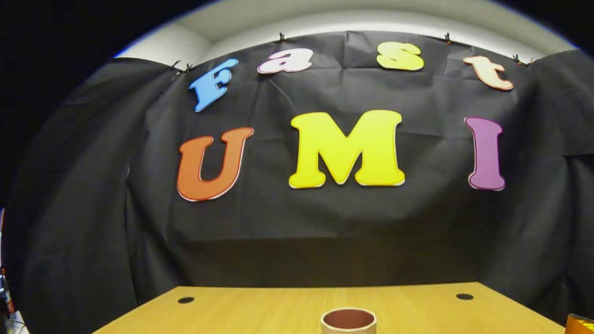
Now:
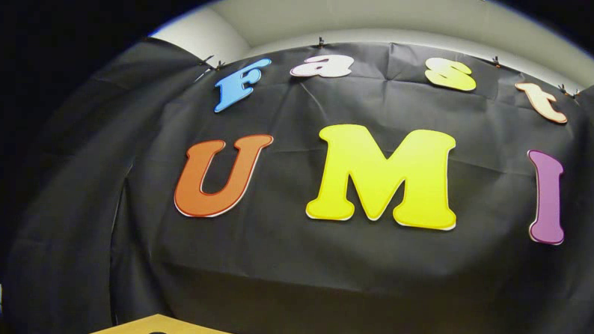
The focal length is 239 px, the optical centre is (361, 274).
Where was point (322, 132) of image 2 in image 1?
[293, 121]
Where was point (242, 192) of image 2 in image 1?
[236, 175]
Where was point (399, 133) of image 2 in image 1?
[355, 115]
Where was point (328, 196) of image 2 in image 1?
[304, 170]
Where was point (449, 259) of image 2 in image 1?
[403, 206]
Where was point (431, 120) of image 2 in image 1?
[382, 100]
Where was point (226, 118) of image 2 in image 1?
[207, 116]
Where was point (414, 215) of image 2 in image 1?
[372, 176]
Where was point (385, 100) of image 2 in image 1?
[343, 87]
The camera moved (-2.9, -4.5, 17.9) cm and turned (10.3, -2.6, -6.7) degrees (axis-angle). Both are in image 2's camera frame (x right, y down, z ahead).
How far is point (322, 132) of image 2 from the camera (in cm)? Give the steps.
Same point in image 1: (293, 121)
Lens distortion: too large to triangulate
Estimated depth ≈ 51.6 cm
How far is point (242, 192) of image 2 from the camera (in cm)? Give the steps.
Same point in image 1: (236, 175)
Lens distortion: too large to triangulate
Estimated depth ≈ 52.3 cm
